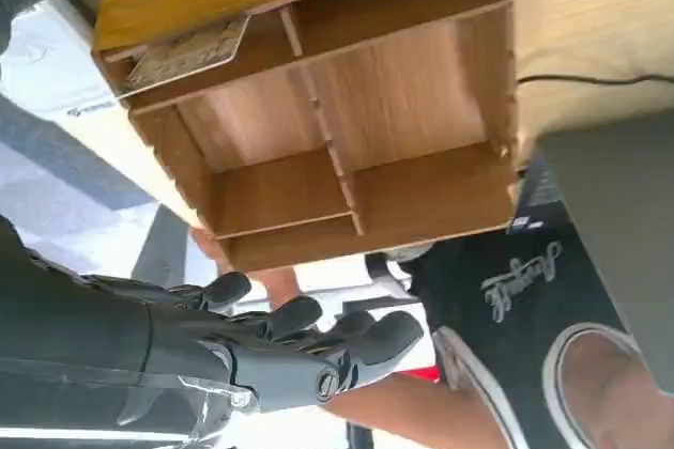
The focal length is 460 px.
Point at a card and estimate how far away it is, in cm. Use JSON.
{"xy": [187, 51], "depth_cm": 20.3}
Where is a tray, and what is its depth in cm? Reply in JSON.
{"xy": [349, 104], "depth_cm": 29.9}
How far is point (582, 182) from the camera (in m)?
0.40
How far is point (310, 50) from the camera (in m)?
0.23
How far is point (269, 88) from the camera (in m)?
0.29
